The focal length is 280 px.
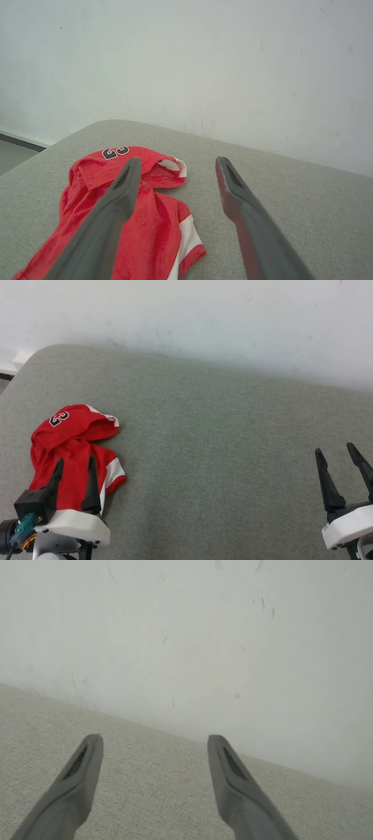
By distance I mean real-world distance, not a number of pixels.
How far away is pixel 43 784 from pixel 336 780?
1.610 ft

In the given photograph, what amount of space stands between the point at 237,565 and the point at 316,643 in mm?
169

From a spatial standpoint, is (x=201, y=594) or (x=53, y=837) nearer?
(x=53, y=837)

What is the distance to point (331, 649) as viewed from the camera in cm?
44.3

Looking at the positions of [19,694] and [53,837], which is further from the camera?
[19,694]

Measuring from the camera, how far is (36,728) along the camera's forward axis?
1.312ft

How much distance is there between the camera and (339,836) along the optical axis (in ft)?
1.012

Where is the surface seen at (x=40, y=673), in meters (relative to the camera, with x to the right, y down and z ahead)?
(-0.379, -0.069, 0.685)

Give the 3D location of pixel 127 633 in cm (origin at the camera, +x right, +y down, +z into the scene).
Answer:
(-11.8, -13.2, 55.0)

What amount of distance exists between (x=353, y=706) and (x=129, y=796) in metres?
0.377

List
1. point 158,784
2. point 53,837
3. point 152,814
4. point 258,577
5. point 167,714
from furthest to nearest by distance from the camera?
point 167,714 > point 258,577 > point 158,784 > point 152,814 > point 53,837

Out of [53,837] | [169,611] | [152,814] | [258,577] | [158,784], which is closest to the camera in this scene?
[53,837]

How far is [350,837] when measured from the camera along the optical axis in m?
0.309

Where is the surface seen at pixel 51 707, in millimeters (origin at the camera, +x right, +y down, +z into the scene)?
(-249, 14, 486)

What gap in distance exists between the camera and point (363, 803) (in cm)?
37.8

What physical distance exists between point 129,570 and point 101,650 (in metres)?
0.176

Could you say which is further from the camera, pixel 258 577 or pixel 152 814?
pixel 258 577

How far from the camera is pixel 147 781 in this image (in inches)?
12.99

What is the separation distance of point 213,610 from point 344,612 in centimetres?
19.0

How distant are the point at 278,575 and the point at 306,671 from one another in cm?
15.3

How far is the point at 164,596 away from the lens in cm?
49.5

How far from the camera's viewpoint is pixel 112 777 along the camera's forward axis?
325 millimetres

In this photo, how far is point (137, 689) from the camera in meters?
0.597
